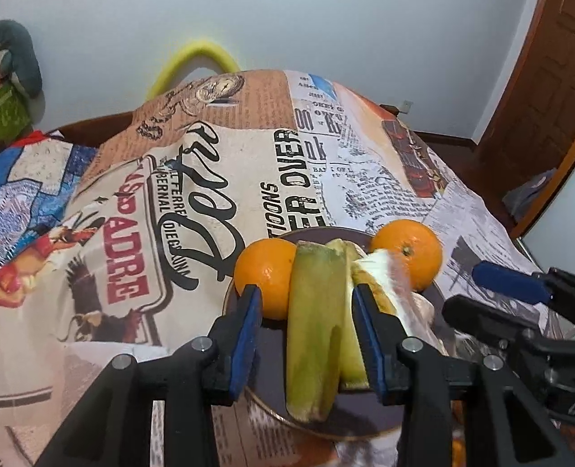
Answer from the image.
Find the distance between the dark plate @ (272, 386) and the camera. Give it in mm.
around 168 millimetres
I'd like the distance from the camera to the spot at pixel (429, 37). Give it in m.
around 1.17 metres
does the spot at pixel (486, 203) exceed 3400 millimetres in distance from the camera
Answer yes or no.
no
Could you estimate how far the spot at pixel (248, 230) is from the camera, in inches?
around 11 inches
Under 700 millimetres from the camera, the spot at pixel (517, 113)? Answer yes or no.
no
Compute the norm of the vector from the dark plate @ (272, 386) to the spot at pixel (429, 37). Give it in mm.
around 1817 millimetres
